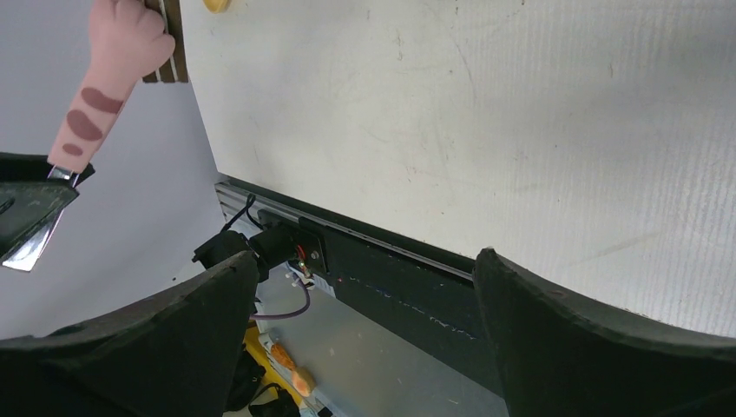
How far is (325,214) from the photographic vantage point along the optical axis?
21.78 inches

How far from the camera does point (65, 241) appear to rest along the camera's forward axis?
679 millimetres

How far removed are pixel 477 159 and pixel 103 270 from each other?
756mm

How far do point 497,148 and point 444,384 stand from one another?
32.8cm

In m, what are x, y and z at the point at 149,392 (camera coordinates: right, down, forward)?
(-0.045, 0.037, 0.077)

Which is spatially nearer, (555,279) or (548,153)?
(548,153)

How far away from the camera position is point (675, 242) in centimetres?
23.6

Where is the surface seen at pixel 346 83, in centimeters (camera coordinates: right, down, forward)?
(-2.3, -13.9, 40.6)

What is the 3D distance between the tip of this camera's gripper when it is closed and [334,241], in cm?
40.4

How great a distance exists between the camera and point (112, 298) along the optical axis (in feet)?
2.468

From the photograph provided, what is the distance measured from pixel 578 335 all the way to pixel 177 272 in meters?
0.896

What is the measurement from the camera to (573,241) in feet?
0.935

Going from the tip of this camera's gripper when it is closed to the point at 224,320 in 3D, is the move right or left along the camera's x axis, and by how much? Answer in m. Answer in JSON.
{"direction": "left", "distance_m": 0.043}

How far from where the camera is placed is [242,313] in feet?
0.428

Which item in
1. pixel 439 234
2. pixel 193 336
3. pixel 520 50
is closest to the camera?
pixel 193 336

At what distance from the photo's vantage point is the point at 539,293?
0.096m

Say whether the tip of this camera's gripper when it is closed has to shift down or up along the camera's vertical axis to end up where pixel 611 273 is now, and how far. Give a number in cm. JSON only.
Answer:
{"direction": "down", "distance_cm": 2.7}

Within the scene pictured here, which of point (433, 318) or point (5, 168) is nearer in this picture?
point (5, 168)

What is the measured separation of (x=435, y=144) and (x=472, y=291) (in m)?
0.155

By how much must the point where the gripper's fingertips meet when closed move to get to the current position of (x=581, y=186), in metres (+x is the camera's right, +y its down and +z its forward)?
(0.153, -0.036, 0.116)

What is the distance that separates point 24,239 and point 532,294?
344 millimetres

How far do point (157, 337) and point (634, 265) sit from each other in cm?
29.2

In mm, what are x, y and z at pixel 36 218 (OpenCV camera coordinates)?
(-240, 5, 268)

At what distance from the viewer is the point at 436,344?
1.507ft

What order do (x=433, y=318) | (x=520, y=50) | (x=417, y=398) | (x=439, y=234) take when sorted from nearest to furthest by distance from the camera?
(x=520, y=50)
(x=439, y=234)
(x=433, y=318)
(x=417, y=398)

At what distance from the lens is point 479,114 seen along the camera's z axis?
11.94 inches

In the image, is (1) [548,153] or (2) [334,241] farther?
(2) [334,241]
